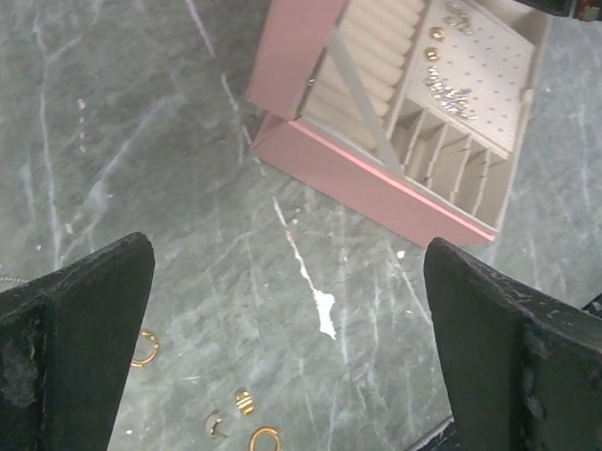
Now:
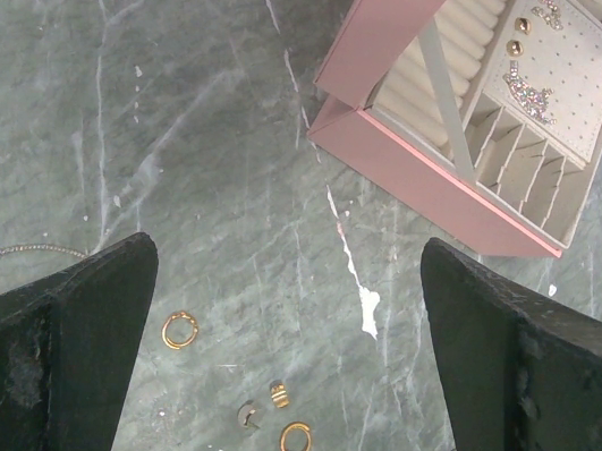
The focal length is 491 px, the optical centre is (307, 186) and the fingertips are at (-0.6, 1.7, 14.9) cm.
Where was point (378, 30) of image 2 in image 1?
[290, 44]
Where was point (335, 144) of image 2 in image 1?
[274, 156]
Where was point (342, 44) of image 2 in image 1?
[263, 60]
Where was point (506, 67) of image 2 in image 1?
[425, 72]
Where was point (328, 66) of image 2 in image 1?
[254, 82]
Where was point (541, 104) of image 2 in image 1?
[461, 103]
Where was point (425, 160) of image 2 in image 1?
[358, 162]
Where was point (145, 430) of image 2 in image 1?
[113, 449]
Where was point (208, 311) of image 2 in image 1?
[167, 327]
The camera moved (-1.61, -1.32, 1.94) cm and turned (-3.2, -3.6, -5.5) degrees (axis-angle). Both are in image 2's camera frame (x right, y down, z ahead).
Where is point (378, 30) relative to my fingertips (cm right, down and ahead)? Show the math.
In image 1: (290, 44)
Lens distortion: small
With the camera's turn undone = (290, 44) rotated by (3.2, 3.6, 5.5) degrees = (336, 14)
Parallax in x = 336 - 378 = -42 px
Pixels from centre = 336 - 307 = 29 px
Depth = (focal length × move right - pixels from centre × move ahead) / parallax = (491 × (-1.61) - 29 × 1.94) / (-42) = (-790.51 - 56.26) / (-42) = -846.77 / (-42) = 20.2 cm
Right of the camera = (x - centre x) × depth / focal length = (378 - 307) × 20.2 / 491 = 2.9 cm
Down from the camera = (y - centre y) × depth / focal length = (30 - 186) × 20.2 / 491 = -6.4 cm
From the fingertips = (right, down, depth) - fingertips = (2.9, -6.4, 20.2) - (-0.6, 1.7, 14.9) = (3.5, -8.1, 5.3) cm
Would the fingertips close on that exact spot? no
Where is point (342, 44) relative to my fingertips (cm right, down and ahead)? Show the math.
In image 1: (263, 60)
Lens distortion: small
With the camera's turn undone = (263, 60) rotated by (3.2, 3.6, 5.5) degrees = (307, 29)
Parallax in x = 307 - 342 = -35 px
Pixels from centre = 307 - 307 = 0 px
Depth = (focal length × move right - pixels from centre × move ahead) / parallax = (491 × (-1.61) - 0 × 1.94) / (-35) = (-790.51 - 0) / (-35) = -790.51 / (-35) = 22.6 cm
Right of the camera = (x - centre x) × depth / focal length = (342 - 307) × 22.6 / 491 = 1.6 cm
Down from the camera = (y - centre y) × depth / focal length = (44 - 186) × 22.6 / 491 = -6.5 cm
From the fingertips = (right, down, depth) - fingertips = (1.6, -6.5, 22.6) - (-0.6, 1.7, 14.9) = (2.2, -8.2, 7.7) cm
Would the fingertips close on that exact spot? no
